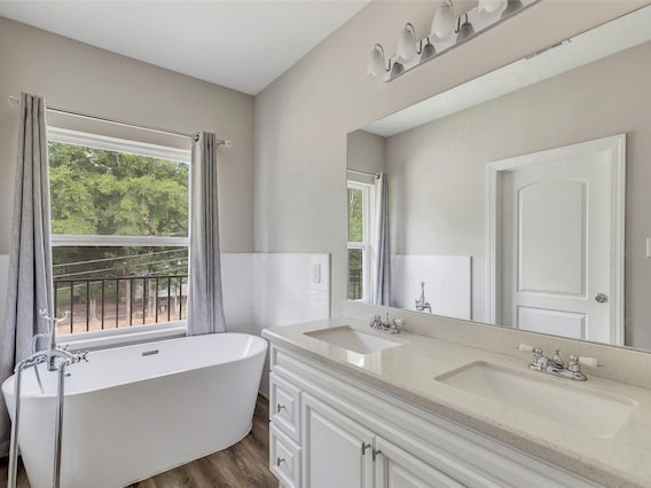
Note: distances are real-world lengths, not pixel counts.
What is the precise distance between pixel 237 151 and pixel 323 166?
1.14 meters

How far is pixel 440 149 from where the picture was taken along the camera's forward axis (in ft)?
5.46

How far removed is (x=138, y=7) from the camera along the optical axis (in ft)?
6.72

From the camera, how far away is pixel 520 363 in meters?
1.23

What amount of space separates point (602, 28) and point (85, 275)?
3.18m

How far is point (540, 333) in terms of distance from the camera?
49.8 inches

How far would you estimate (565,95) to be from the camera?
1232 millimetres

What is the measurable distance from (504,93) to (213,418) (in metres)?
2.32

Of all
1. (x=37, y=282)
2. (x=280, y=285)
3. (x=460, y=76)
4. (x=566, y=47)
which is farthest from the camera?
(x=280, y=285)

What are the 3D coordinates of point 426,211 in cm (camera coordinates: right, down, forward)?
(50, -16, 172)

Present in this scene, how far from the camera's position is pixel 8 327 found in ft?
6.59

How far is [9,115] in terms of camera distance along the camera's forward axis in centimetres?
217

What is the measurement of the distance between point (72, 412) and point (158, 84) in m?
2.37

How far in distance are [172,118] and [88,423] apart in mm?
2218

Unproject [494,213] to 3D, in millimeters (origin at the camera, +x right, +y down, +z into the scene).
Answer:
(702, -127, 1441)

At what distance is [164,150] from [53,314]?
1447 mm

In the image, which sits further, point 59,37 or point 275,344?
point 59,37

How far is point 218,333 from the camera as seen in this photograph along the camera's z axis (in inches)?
111

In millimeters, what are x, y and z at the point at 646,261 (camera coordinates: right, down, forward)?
(985, 54, 1070)

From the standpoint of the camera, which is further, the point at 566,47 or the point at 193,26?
the point at 193,26

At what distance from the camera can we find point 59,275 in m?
2.42

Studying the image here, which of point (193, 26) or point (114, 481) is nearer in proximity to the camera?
point (114, 481)

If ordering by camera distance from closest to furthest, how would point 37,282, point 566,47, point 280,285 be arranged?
point 566,47 < point 37,282 < point 280,285
